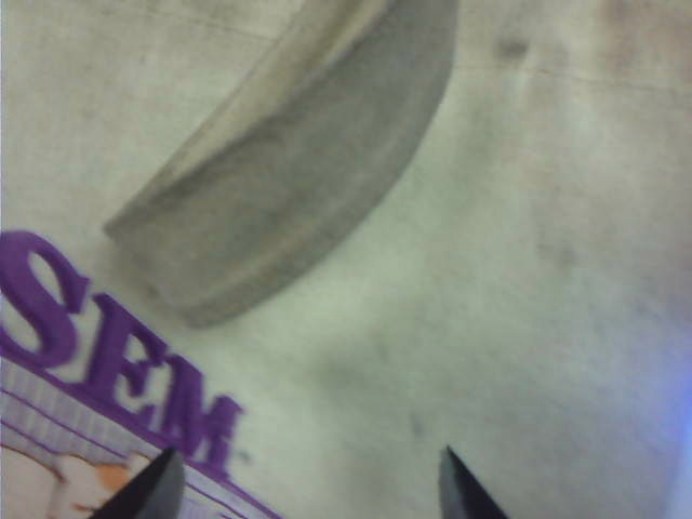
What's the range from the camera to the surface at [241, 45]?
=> 5.5 in
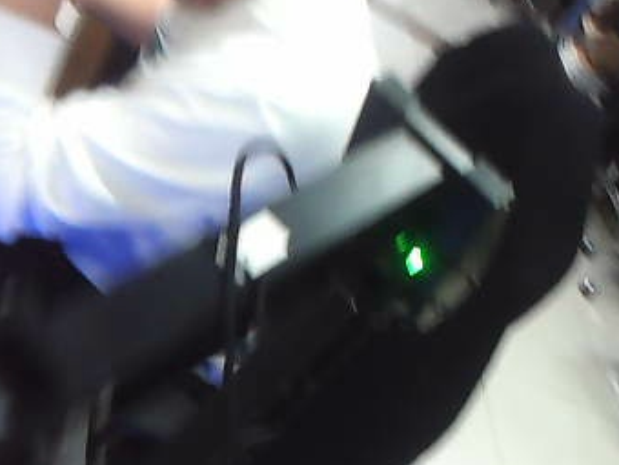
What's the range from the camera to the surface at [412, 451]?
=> 36.3 in
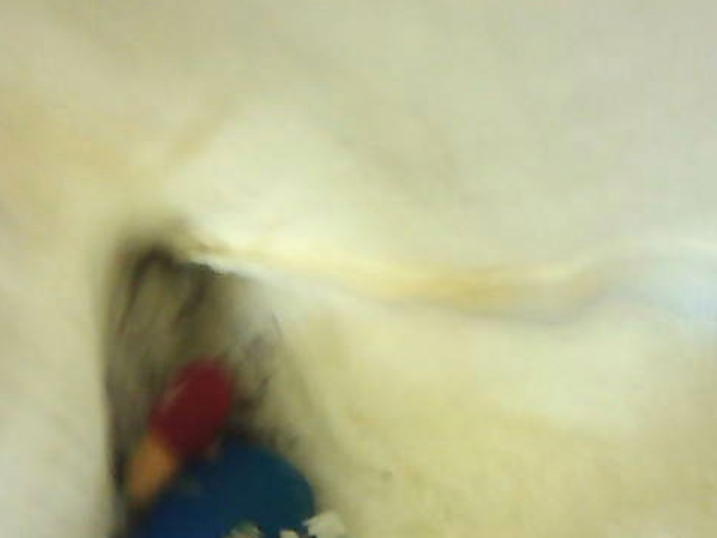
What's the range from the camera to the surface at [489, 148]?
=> 11.5 in
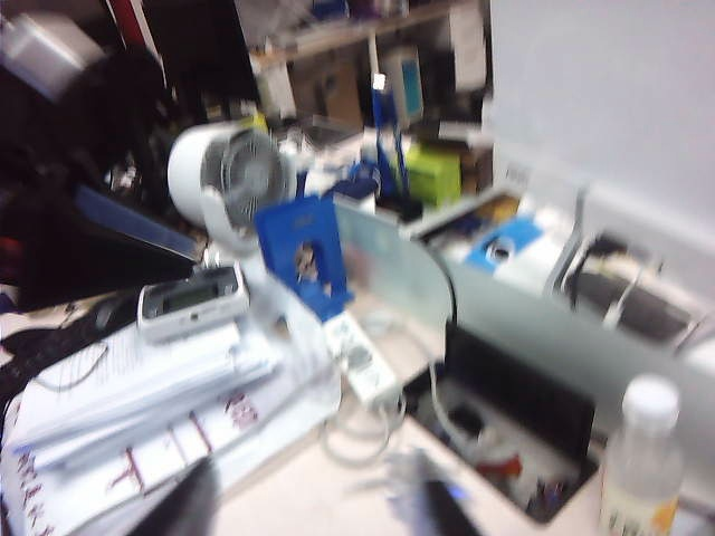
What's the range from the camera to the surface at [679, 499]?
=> 21.5 in
